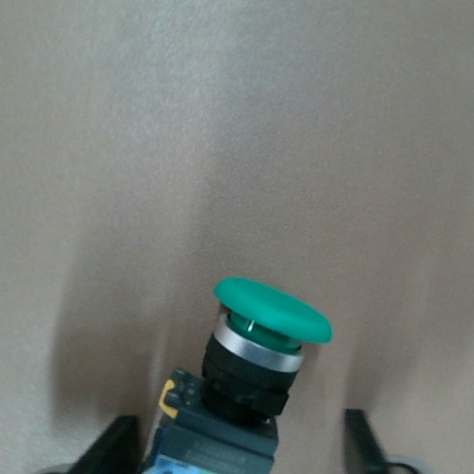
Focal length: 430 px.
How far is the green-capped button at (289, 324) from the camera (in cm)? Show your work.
Physical size ≈ 3.7 cm
Opposite edges: (217, 296), (329, 340)
Size in pixels = √((329 − 217)² + (340 − 296)²) = 120 px
Depth = focal length × physical size / size in pixels = 430 × 3.7 / 120 = 13.3 cm
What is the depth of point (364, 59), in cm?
14.7
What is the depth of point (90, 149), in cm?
13.7
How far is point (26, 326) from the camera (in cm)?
13.7
